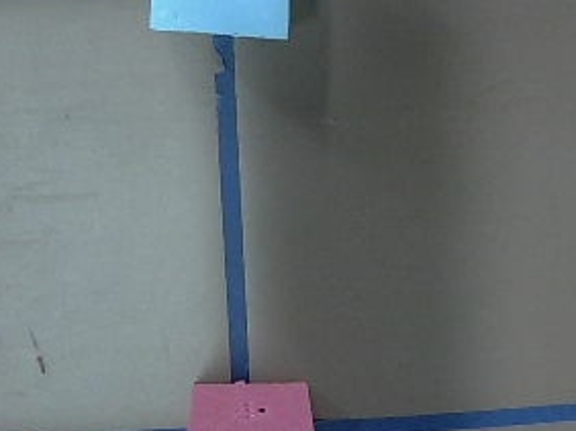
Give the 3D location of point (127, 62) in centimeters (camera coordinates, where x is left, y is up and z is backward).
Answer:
(7.8, 7.4, -45.4)

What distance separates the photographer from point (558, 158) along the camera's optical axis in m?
0.48

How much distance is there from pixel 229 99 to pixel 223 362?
138 millimetres

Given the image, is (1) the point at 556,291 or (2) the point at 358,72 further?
(1) the point at 556,291

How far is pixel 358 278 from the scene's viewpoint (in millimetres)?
489

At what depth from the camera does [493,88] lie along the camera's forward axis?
1.530 feet

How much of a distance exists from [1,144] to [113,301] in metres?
0.10

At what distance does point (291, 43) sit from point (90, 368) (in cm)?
19.7

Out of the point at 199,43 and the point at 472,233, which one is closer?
the point at 199,43

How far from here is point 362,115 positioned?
0.47 m

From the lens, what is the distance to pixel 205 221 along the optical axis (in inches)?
18.77

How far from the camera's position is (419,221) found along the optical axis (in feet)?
1.58

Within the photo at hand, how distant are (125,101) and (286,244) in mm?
108

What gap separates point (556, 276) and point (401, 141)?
108mm

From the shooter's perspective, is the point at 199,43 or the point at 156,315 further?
the point at 156,315

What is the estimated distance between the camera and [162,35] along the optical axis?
1.481ft

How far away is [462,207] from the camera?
1.580 feet

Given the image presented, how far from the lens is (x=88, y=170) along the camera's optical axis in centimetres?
46.7

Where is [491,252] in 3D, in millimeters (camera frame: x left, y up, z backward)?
(-104, -18, -488)

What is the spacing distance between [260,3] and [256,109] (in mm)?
80

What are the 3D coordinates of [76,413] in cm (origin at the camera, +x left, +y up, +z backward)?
(11.1, -10.3, -50.0)
